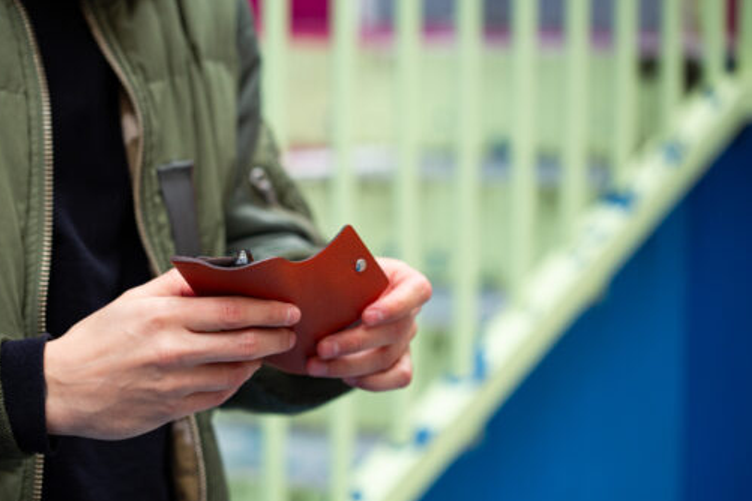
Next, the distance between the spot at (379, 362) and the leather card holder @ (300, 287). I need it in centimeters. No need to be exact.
14 cm
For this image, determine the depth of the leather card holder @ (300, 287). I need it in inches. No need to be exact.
32 in
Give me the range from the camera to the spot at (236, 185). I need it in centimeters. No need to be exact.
106 cm
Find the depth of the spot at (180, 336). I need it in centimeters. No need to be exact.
78 cm
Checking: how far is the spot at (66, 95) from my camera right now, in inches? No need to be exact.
36 in
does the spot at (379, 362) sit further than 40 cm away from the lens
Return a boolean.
True
